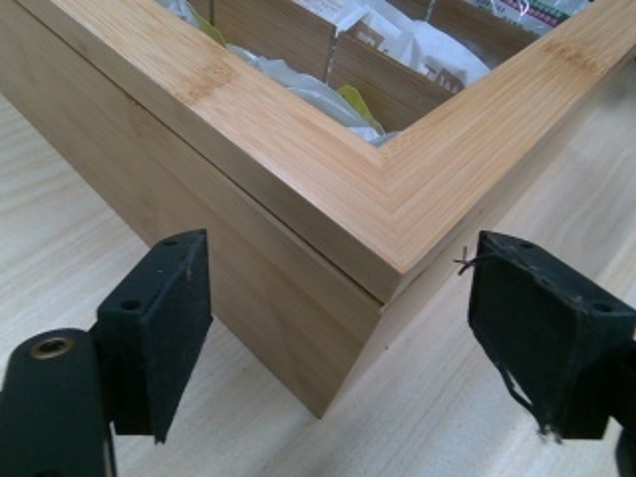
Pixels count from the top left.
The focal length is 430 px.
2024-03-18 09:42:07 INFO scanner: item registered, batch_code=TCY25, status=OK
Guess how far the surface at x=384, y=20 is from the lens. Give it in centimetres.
19.5 cm
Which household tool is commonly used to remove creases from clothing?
An iron
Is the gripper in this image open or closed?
The gripper is open, with its two fingers apart.
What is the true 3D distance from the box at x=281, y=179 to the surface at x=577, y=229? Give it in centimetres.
19.6 cm
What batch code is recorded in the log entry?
TCY25
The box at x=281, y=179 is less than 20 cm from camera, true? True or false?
true
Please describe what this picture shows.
The picture shows the corner of a wooden container with divided compartments holding plastic-wrapped items, with a dark gripper finger on either side of the corner.
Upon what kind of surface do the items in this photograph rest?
They rest on a pale surface with a wood-grain pattern.
